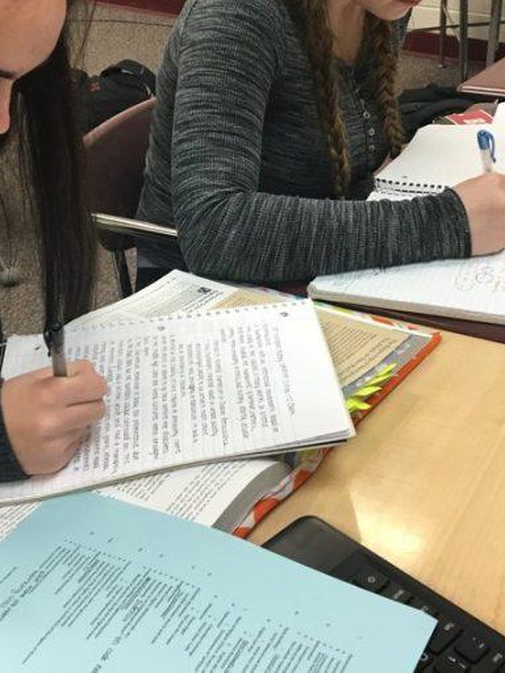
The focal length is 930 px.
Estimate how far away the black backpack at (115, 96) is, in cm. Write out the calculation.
Endpoints: (78, 102), (155, 83)
True size ~ 19.8 cm
Apparent size = sqrt((155 - 78)**2 + (102 - 83)**2) = 79 px
Distance = focal length * true size / apparent size = 930 * 19.8 / 79 = 233.1 cm
